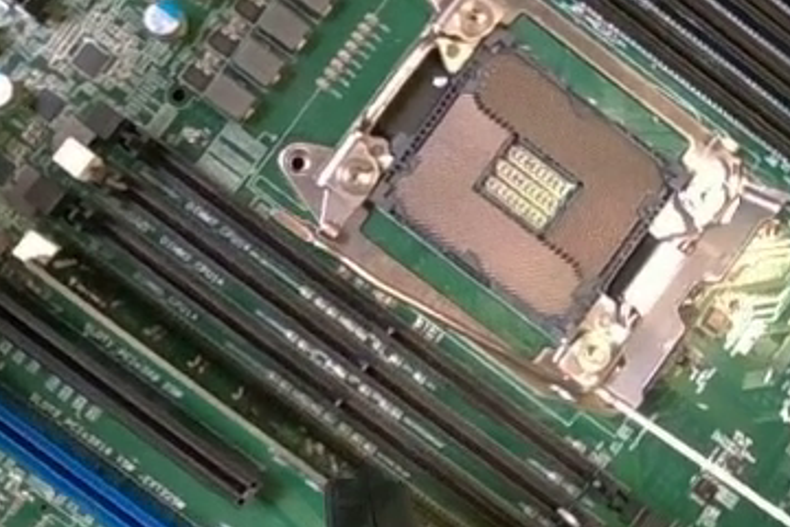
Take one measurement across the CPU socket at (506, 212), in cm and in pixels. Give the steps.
Physical span: about 7.9 cm
Endpoints: (430, 320), (618, 55)
Apparent span = sqrt((618 - 430)^2 + (320 - 55)^2) = 325 px
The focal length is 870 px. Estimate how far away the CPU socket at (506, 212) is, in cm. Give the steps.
Distance from the camera = focal length * physical span / apparent span = 870 * 7.9 / 325 = 21.1 cm
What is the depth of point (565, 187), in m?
0.208
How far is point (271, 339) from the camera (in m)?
0.202
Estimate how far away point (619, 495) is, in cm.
19.4
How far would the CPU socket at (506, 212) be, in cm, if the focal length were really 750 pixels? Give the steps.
Distance from the camera = focal length * physical span / apparent span = 750 * 7.9 / 325 = 18.2 cm
